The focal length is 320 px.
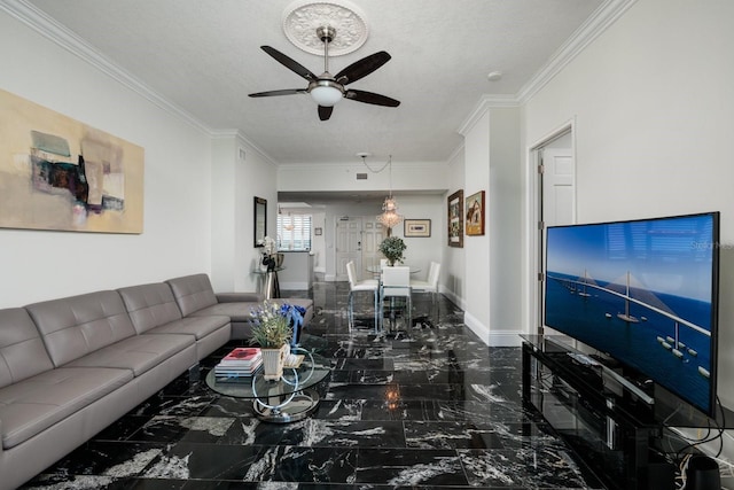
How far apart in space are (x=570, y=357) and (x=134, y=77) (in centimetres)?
445

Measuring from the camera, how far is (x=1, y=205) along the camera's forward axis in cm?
212

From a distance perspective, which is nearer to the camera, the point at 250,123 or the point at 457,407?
the point at 457,407

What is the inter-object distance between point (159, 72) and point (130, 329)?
244cm

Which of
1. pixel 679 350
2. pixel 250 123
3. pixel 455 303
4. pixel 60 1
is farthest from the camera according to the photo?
pixel 455 303

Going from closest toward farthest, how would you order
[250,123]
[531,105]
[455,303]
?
[531,105], [250,123], [455,303]

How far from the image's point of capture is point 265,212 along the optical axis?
608cm

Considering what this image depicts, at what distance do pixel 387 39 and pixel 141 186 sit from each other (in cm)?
283

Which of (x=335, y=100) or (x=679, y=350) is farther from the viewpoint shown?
(x=335, y=100)

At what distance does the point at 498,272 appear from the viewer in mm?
3766

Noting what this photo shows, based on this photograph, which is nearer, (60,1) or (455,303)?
(60,1)

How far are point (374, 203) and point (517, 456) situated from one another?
26.4 feet

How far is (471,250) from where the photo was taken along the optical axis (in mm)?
4512

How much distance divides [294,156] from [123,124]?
3.31 meters

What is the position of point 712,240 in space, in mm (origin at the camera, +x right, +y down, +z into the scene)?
(1346, -18, 1258)

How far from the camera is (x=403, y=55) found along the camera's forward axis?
9.27 ft

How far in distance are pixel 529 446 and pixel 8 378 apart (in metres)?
3.12

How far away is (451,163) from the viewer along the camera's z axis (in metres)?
6.44

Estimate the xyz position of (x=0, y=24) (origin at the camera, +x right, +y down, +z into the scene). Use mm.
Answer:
(-2418, -1453, 2133)

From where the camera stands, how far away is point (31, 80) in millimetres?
2309

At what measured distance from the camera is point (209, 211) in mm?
4773

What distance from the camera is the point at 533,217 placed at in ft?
11.7

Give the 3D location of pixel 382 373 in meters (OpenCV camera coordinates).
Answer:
(0.15, 1.21, 3.05)
